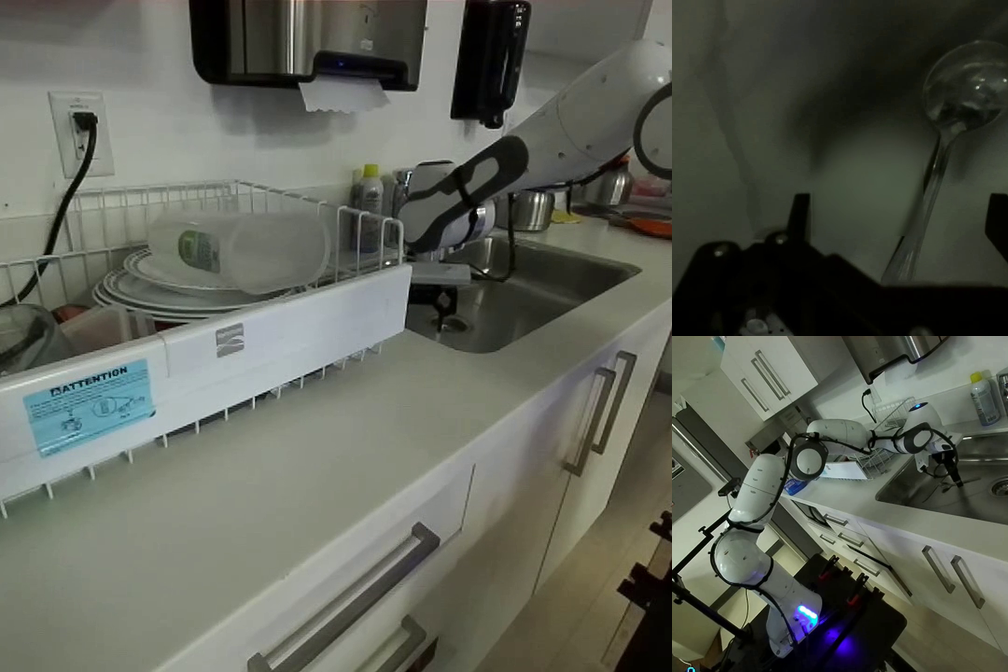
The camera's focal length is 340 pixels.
Determine whether the metal spoon near 938,168 is positioned at a distance of less than 15 inches from the camera.
Answer:
Yes
Could you work out the distance between the point at 763,215 and the point at 938,200? No need to be exact.
Answer:
4 inches
If you measured from the camera, how much farther would the point at 763,215 be than the point at 818,78? No need to be exact.
Answer:
1 inch
Please report the distance between the lens and the point at 886,100. No need to be exact.
Answer:
6 inches
From the camera's point of view, is the point at 834,204 more than 10 inches away?
Answer:
No
Depth reading at the point at 938,200? No need to be exact.
Answer:
7 inches
